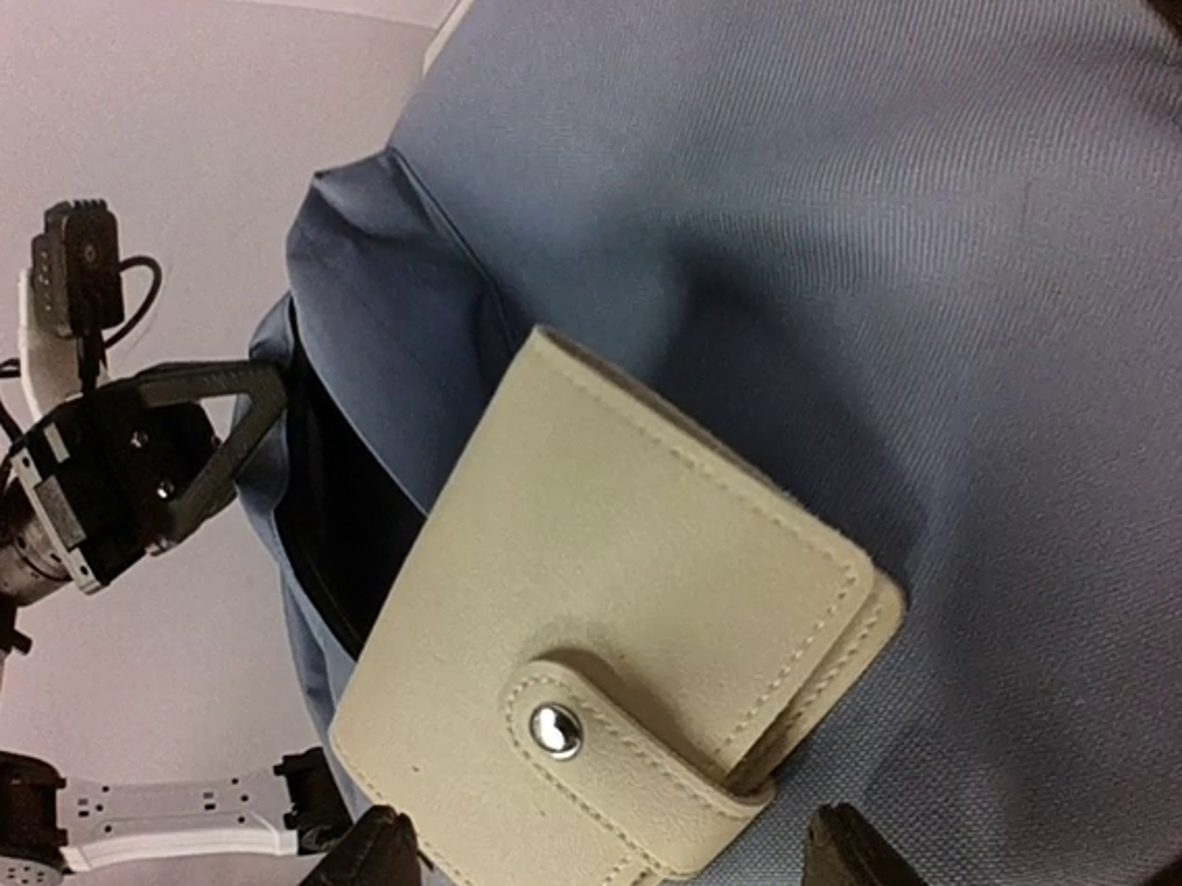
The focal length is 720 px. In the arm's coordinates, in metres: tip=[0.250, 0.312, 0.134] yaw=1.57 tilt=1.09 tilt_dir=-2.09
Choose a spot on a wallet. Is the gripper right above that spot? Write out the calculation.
Wallet: at (600, 698)
Where the gripper would land: (715, 814)
Offset right in the picture ~ -0.017 m
Offset up in the picture ~ 0.016 m
Picture right, in the arm's axes = (cos(yaw), sin(yaw)) = (cos(1.57), sin(1.57)) = (0.001, 1.000)
Picture up, in the arm's axes = (-sin(yaw), cos(yaw)) = (-1.000, 0.001)
Move = offset right * picture right + offset up * picture up = -0.017 * (0.001, 1.000) + 0.016 * (-1.000, 0.001) = (-0.016, -0.017) m
New position = tip + move = (0.250, 0.312) + (-0.016, -0.017) = (0.234, 0.295) m
Distance to move = sqrt((-0.016)**2 + (-0.017)**2) = 0.023 m
Lined up (within 0.02 m)? 0.023 >= 0.02, so no
